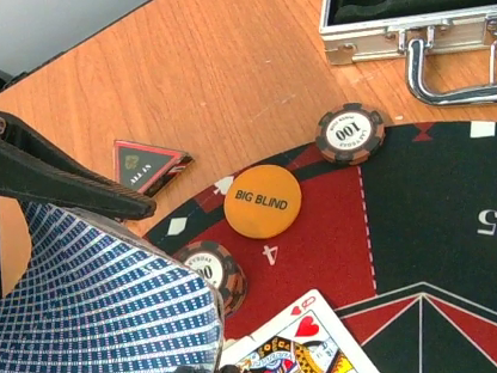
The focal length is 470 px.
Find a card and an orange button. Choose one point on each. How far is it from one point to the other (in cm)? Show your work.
Card: at (306, 371), depth ≈ 24.6 cm
Orange button: at (264, 197), depth ≈ 28.9 cm
Difference in the image plane ≈ 9.5 cm
Depth difference = 28.9 − 24.6 = 4.3 cm
Straight-line distance = √(difference in the image plane² + depth difference²) = √(9.5² + 4.3²) = 10.4 cm
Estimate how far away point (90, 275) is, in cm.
12.3
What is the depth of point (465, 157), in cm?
25.2
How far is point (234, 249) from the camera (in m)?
0.289
